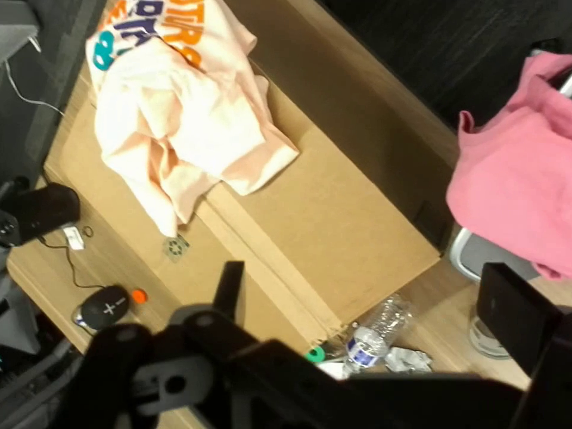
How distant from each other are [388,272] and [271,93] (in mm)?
235

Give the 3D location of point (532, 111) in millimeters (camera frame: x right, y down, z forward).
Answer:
(163, -68, 291)

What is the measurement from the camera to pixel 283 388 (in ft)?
0.273

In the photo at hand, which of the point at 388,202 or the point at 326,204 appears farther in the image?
the point at 326,204

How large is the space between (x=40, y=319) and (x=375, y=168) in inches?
86.52

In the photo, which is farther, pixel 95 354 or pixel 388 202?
pixel 388 202

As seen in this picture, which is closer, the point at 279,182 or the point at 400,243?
the point at 400,243

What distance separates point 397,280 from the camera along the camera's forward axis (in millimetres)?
487

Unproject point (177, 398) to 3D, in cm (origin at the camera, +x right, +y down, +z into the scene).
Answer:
(-2.8, 4.8, 11.4)

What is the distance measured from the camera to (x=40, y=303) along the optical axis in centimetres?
137.7

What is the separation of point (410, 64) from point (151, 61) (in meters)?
1.082

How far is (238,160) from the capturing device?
460mm

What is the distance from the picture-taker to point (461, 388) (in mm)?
93

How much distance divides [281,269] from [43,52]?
79.54 inches

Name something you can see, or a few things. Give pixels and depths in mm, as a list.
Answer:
- cardboard box (350, 227): 490 mm
- plastic bottle (375, 335): 791 mm

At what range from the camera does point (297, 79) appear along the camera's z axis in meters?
0.513

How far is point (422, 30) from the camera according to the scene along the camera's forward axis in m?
1.291

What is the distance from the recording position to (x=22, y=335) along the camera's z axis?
6.302ft
